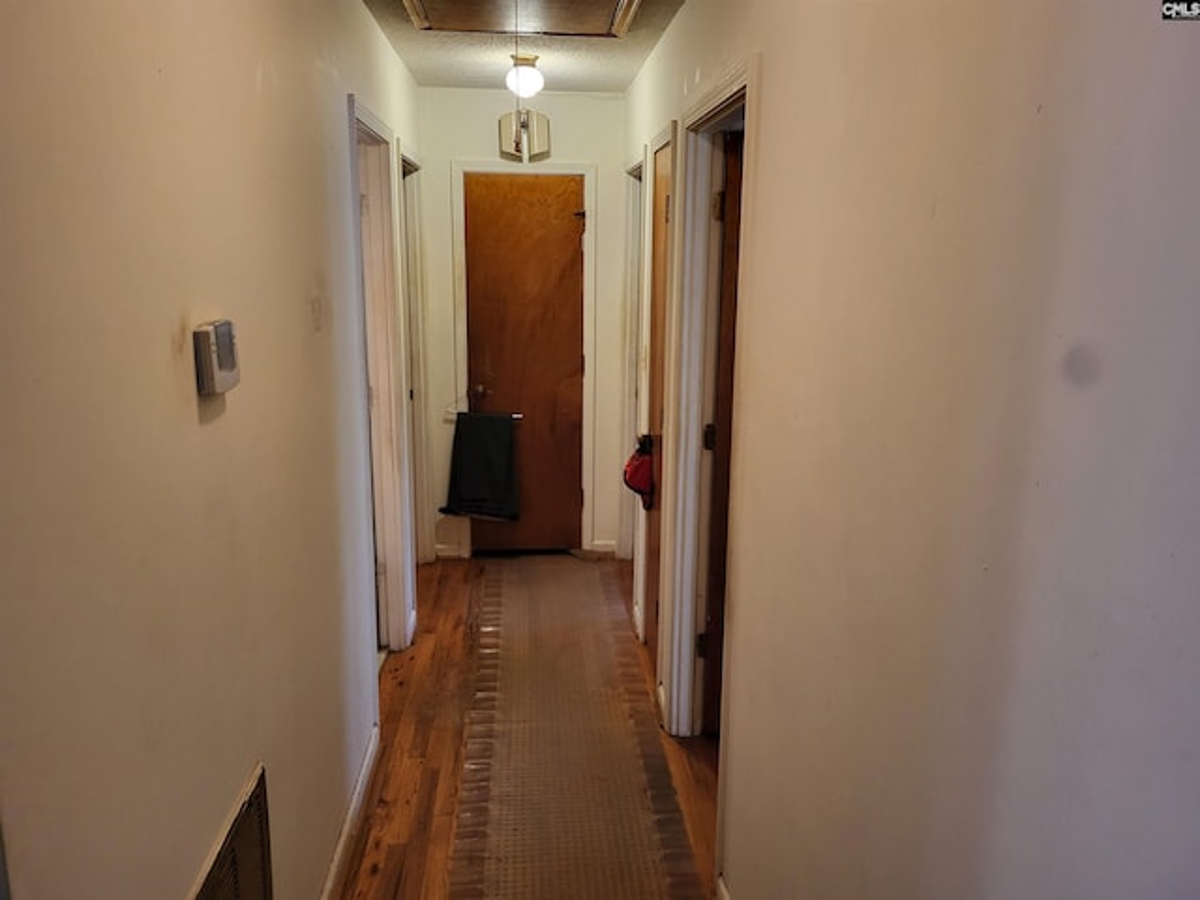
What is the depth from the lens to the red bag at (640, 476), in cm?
324.0
